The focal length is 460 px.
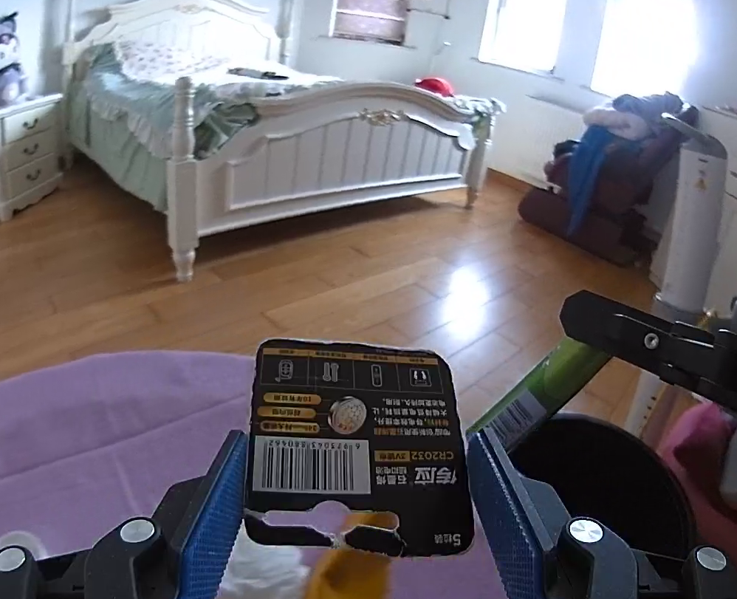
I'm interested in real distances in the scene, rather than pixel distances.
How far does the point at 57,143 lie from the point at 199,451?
2825mm

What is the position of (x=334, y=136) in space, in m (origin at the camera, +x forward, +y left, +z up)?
(1.788, 0.134, 0.671)

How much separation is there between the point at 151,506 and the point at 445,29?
13.914 ft

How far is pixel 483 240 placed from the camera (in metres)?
2.315

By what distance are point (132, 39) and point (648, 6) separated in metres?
3.711

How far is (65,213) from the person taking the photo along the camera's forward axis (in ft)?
6.423

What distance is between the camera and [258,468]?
106 millimetres

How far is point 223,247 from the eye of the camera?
1801 millimetres

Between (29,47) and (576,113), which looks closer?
(29,47)

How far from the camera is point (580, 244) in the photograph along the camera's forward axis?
2.481m

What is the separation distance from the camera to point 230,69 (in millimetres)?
2909

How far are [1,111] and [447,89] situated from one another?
2411 millimetres

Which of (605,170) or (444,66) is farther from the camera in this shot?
(444,66)

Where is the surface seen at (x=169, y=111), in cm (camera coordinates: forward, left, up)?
(134.6, 66.2, 64.8)

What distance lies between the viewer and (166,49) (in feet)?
8.752

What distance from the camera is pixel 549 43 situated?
3022mm

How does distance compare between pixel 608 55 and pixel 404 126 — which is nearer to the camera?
pixel 404 126

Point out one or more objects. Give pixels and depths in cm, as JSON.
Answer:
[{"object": "black battery card", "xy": [360, 424], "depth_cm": 12.0}, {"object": "nightstand", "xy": [6, 159], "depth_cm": 175.3}, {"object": "white bed", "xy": [323, 151], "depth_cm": 178.5}]
